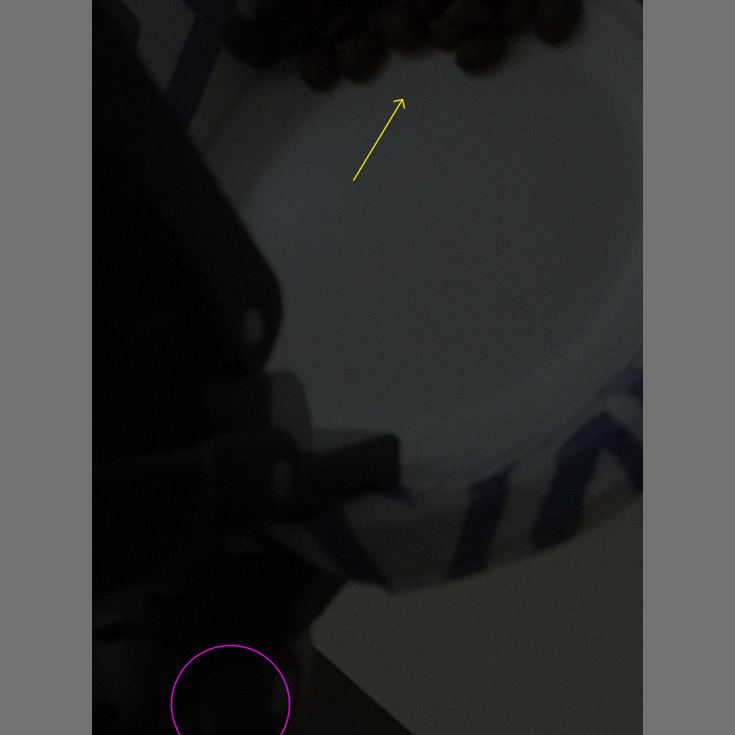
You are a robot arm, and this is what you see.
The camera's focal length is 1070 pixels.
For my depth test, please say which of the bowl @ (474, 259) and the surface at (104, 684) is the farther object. bowl @ (474, 259)
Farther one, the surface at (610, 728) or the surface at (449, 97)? surface at (610, 728)
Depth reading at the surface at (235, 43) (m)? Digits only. 0.227
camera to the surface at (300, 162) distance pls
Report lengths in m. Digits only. 0.228
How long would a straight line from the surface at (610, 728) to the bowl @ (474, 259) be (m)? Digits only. 0.315
